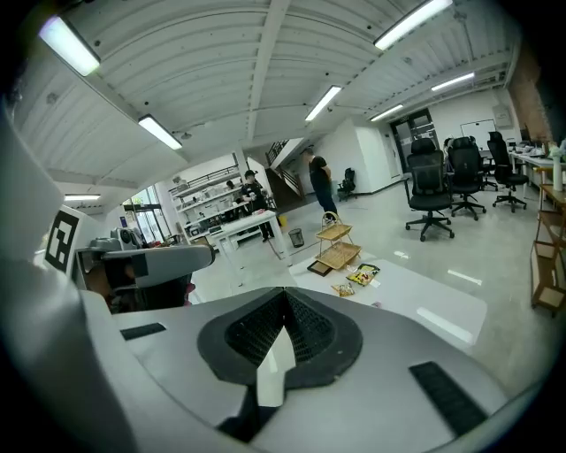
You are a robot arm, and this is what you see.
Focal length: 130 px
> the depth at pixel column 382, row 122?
385.1cm
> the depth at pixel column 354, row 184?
433.9cm
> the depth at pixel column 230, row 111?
214.5cm
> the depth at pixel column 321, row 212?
374.4cm
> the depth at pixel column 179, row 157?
277.6cm
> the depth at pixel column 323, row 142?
507.4cm
